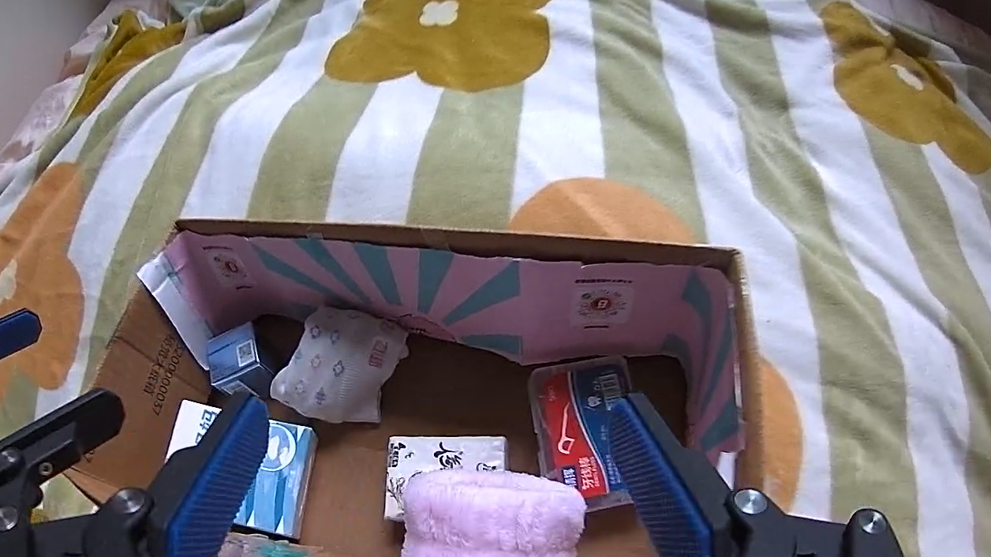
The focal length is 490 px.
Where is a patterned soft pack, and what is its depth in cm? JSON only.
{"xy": [339, 364], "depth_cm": 26.0}
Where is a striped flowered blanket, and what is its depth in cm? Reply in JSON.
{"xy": [592, 112], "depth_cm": 37.0}
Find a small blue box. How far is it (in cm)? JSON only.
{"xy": [236, 357], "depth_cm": 27.6}
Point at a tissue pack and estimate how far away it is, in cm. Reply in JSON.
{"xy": [446, 455], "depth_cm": 23.4}
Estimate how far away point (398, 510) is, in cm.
22.4
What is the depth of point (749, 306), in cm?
16.1
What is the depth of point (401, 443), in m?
0.243
